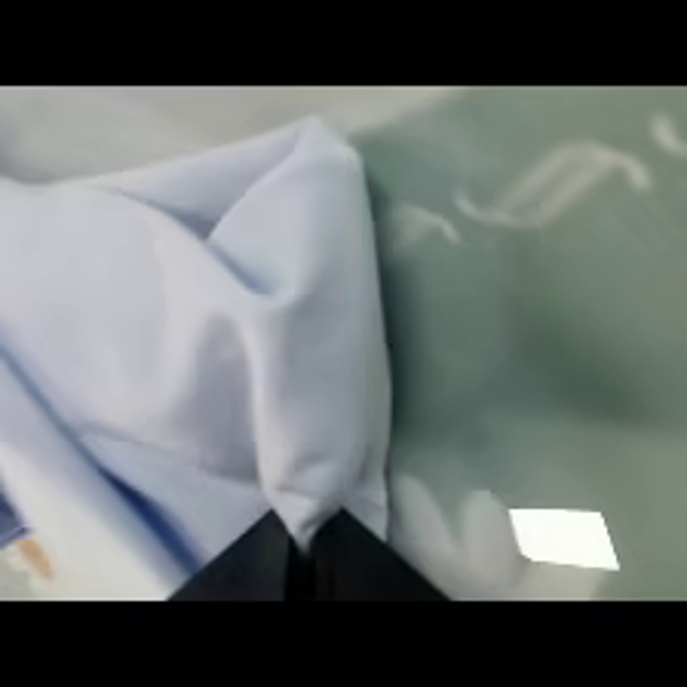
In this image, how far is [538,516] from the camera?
163mm

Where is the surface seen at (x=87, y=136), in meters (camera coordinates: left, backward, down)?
(0.062, -0.208, -0.072)

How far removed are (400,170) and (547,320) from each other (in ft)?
0.140

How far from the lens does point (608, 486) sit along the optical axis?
14.7 cm

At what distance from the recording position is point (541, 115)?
0.121 m

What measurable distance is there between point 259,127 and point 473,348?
71mm

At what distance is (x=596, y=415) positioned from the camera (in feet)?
0.464

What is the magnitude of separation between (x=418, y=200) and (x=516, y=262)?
2.4 centimetres

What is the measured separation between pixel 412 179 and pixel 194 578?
0.091 metres

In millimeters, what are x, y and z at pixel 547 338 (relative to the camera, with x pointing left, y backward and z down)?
(-50, -141, -9)

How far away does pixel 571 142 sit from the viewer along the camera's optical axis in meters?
0.120

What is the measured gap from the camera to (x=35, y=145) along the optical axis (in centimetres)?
22.9

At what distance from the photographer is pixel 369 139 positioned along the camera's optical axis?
0.146m

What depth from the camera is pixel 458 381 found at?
161mm

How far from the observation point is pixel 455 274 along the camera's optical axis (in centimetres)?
14.8

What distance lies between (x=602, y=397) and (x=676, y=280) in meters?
0.028

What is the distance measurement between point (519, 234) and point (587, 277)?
0.049 ft

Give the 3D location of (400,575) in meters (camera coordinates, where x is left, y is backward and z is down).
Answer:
(-0.020, -0.141, 0.039)
